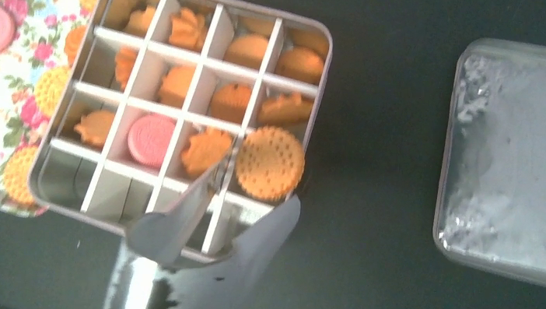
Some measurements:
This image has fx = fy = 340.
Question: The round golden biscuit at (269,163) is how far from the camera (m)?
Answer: 0.221 meters

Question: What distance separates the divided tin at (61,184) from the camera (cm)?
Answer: 26.5 centimeters

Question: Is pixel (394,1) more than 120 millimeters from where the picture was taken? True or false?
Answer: true

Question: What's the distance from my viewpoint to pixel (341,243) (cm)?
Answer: 27.4 centimeters

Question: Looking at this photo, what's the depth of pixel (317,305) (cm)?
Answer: 26.9 centimeters

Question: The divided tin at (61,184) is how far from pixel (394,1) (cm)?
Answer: 32.0 centimeters

